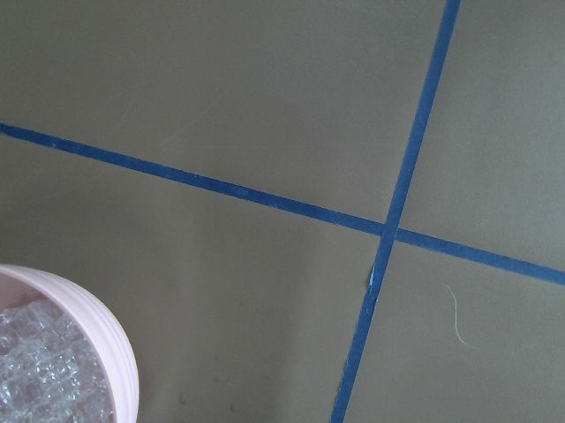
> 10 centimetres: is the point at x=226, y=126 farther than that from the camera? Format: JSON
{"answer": true}
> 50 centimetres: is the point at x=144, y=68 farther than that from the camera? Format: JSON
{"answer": false}
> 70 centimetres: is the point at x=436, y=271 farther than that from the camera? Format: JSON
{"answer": false}
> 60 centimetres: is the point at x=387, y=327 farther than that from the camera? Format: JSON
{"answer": false}
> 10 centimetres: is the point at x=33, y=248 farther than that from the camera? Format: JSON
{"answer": true}
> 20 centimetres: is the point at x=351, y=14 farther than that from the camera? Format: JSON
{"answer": true}
